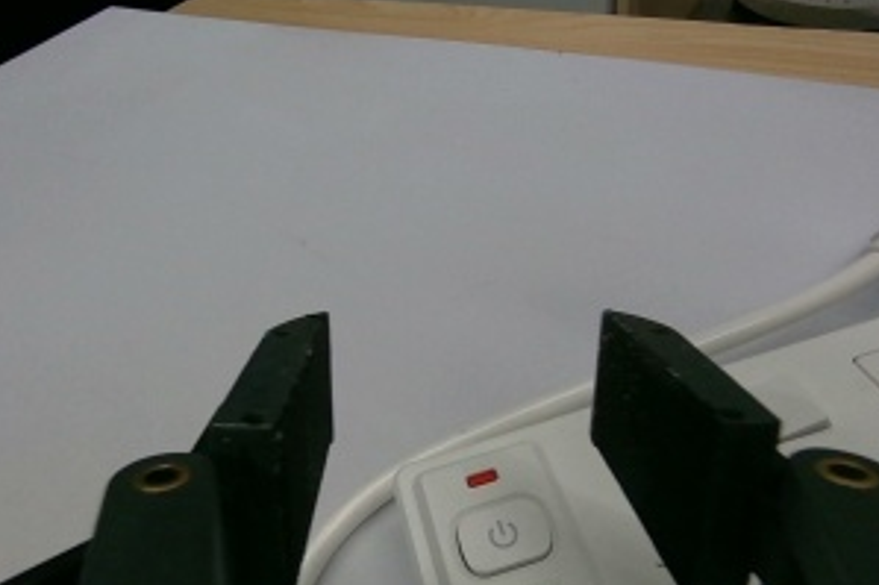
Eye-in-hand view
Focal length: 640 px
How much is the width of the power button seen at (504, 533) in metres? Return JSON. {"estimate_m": 0.013}
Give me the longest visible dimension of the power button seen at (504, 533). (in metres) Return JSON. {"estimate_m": 0.019}
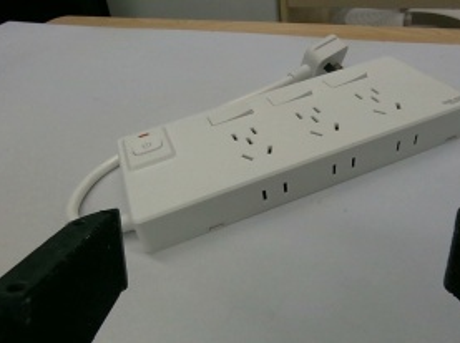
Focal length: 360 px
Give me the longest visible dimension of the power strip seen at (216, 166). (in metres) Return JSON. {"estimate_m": 0.208}
